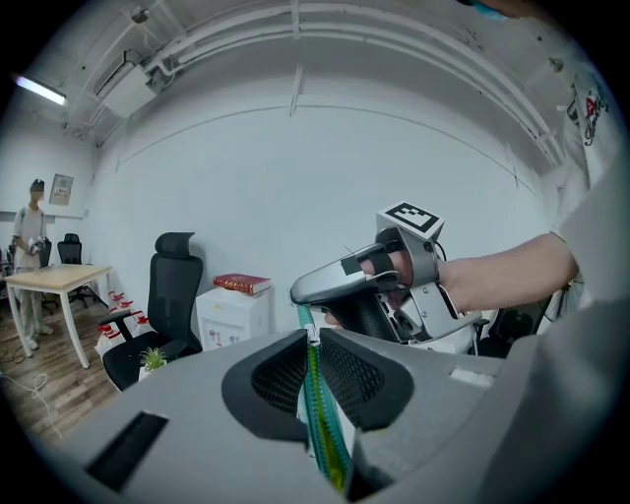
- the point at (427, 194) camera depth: 33.4 in
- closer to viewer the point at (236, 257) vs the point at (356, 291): the point at (356, 291)
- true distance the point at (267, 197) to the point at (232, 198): 9.8 in
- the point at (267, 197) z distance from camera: 34.8 in
